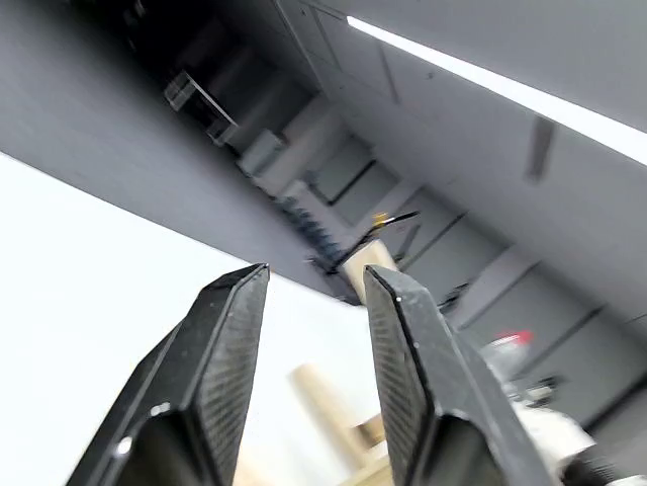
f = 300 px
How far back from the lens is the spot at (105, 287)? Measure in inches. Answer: 10.9 inches
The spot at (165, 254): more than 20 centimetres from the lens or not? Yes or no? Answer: yes
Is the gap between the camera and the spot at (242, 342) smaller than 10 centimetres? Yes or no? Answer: yes
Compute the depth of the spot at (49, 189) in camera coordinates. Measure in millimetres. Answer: 309 millimetres
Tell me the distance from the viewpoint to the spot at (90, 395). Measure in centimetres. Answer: 19.8 centimetres
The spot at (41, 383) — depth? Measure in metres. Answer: 0.182 metres
